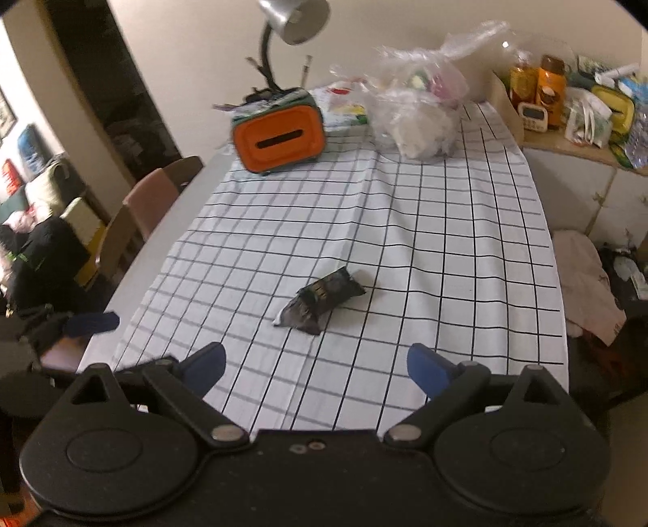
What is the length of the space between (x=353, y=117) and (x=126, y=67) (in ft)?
9.681

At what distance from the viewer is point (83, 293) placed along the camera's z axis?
1.414 metres

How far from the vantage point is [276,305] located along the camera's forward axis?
423 millimetres

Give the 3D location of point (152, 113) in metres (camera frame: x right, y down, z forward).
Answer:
(-1.753, -1.718, 2.504)

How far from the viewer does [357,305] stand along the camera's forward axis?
39.4 cm

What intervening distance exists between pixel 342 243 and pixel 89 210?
1854mm

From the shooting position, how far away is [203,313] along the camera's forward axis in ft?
1.457

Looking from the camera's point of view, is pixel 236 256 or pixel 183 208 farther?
pixel 183 208

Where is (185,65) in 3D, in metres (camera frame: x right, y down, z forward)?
(-0.486, -0.766, 0.823)

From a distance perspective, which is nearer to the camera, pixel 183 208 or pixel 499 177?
pixel 499 177

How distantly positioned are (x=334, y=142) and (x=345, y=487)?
0.712 m

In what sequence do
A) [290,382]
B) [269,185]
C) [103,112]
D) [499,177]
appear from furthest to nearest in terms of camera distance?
[103,112] > [269,185] > [499,177] > [290,382]

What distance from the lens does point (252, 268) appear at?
0.476m

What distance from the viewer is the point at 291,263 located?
464 mm

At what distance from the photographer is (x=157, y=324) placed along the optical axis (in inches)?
17.75

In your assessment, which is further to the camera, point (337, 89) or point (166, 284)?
point (337, 89)

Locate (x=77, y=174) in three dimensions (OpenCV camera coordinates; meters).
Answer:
(-1.598, -0.671, 1.444)

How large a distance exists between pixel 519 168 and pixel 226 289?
605 mm

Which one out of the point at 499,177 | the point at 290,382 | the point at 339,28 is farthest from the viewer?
the point at 339,28

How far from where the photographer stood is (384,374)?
0.331 m

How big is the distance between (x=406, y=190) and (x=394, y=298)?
0.750 ft

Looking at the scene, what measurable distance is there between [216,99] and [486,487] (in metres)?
1.197

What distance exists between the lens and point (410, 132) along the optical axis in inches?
19.76
